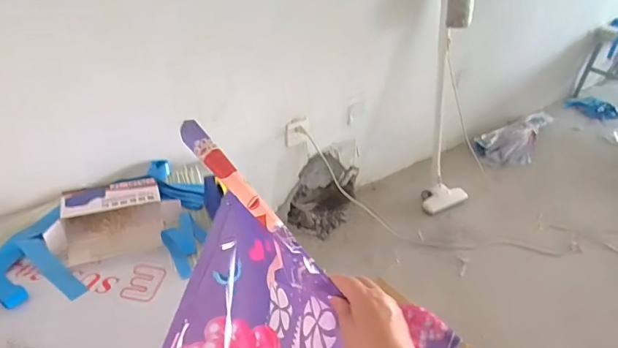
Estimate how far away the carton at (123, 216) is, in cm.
101.0
